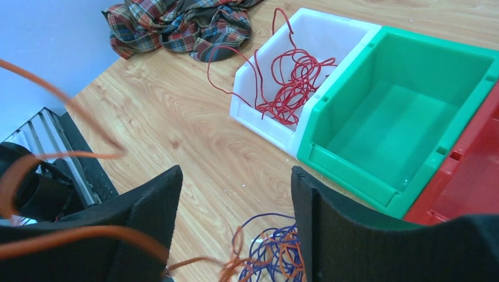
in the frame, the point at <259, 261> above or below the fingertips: Below
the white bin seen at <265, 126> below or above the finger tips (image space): Above
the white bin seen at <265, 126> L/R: Right
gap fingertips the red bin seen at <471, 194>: 25 cm
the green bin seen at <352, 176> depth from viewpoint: 26 cm
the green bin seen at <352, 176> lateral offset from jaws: Right: 11 cm
